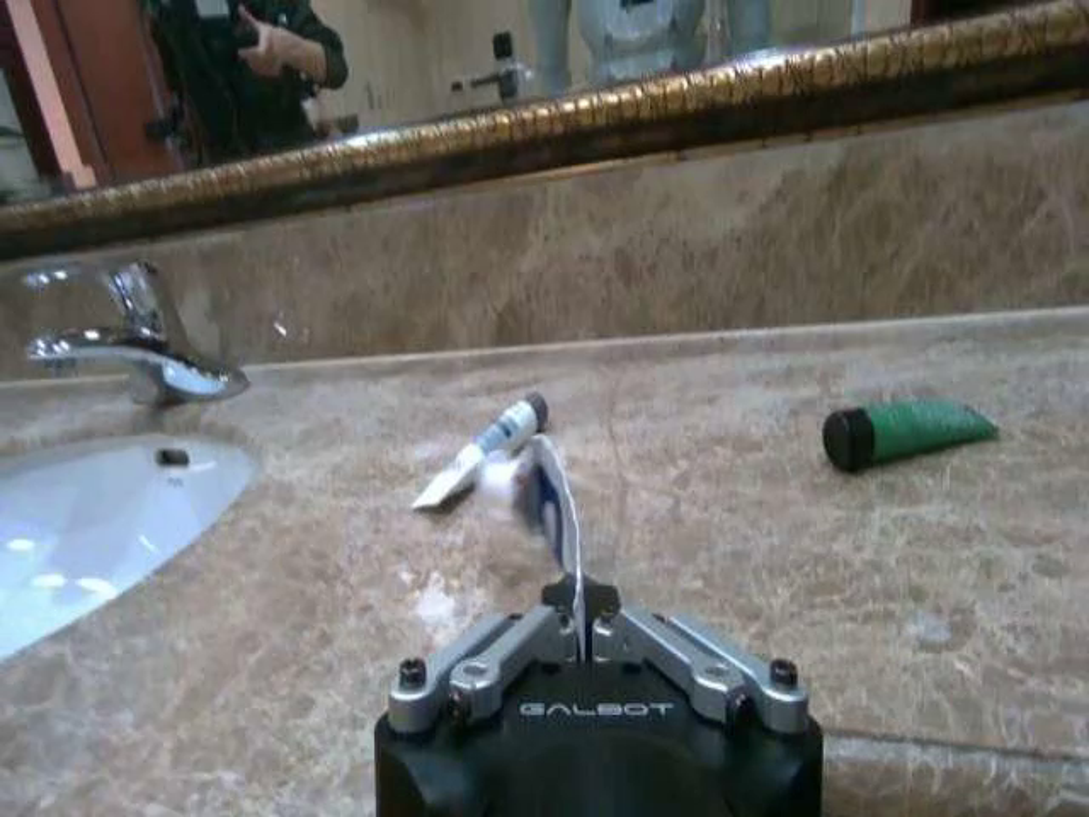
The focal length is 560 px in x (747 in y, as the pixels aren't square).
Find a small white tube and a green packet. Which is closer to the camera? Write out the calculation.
Small white tube: at (484, 450), depth ≈ 37.5 cm
Green packet: at (902, 433), depth ≈ 31.6 cm
Compare the depths: 31.6 < 37.5
Answer: green packet
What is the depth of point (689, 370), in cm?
47.3
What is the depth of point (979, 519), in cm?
27.5
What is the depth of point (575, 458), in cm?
38.3
